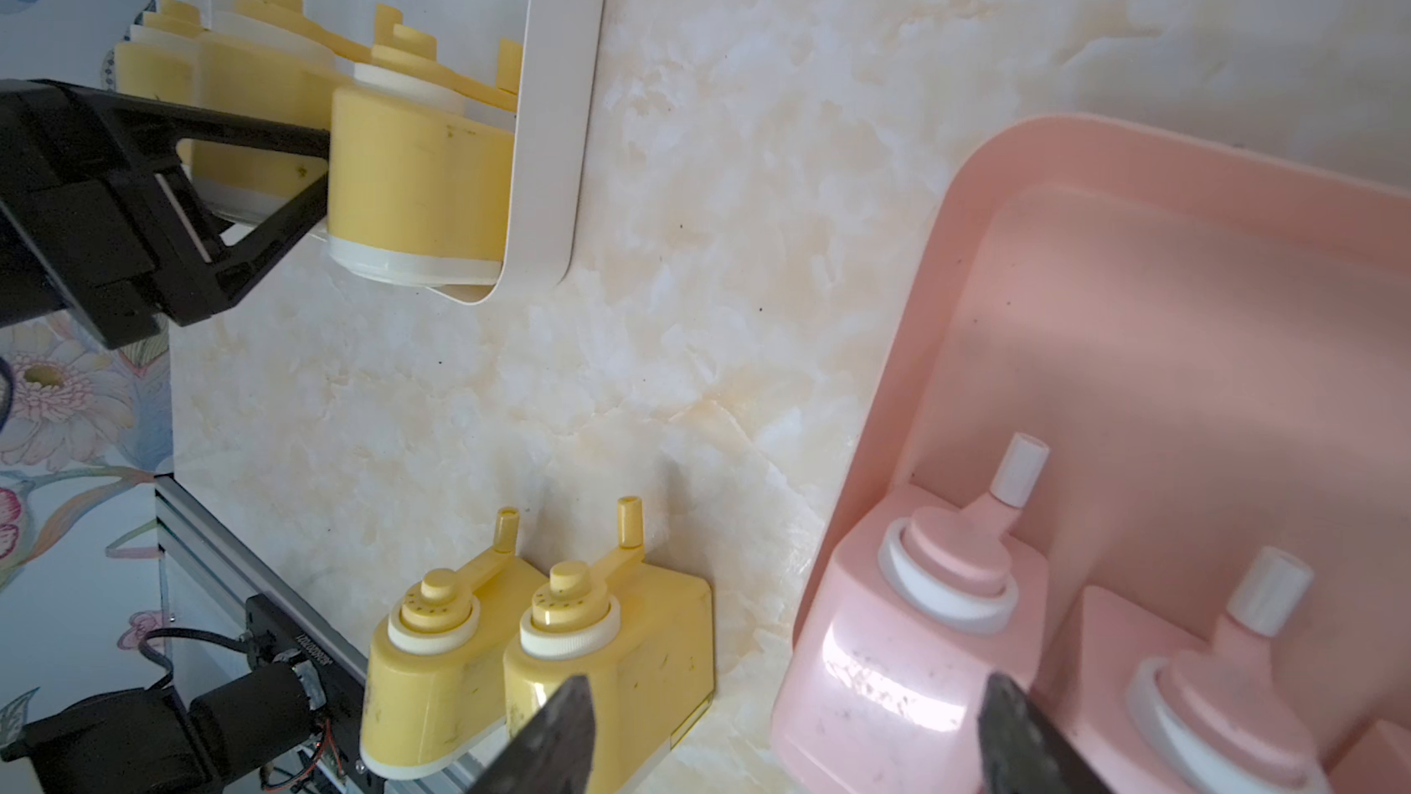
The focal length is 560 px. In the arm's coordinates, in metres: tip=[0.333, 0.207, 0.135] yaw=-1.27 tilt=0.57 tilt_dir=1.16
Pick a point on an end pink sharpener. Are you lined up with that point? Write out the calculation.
End pink sharpener: at (906, 654)
Spot straight below the gripper: (871, 604)
Error right in the image ≈ 0.008 m
Error up in the image ≈ -0.010 m
Image right, in the arm's axes = (cos(yaw), sin(yaw)) = (cos(-1.27), sin(-1.27)) = (0.296, -0.955)
Image up, in the arm's axes = (-sin(yaw), cos(yaw)) = (0.955, 0.296)
Move = error right × image right + error up × image up = 0.008 × (0.296, -0.955) + (-0.010) × (0.955, 0.296) = (-0.007, -0.011) m
Goal = tip + move = (0.333, 0.207) + (-0.007, -0.011) = (0.326, 0.196) m
Distance to move = √((-0.007)² + (-0.011)²) = 0.013 m
Lined up (within 0.02 m)? 0.013 < 0.02, so yes
